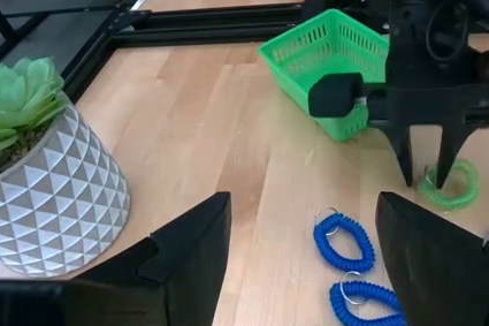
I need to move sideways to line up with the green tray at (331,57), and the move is 2.6 inches to the right.
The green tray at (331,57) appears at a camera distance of 18.7 inches.
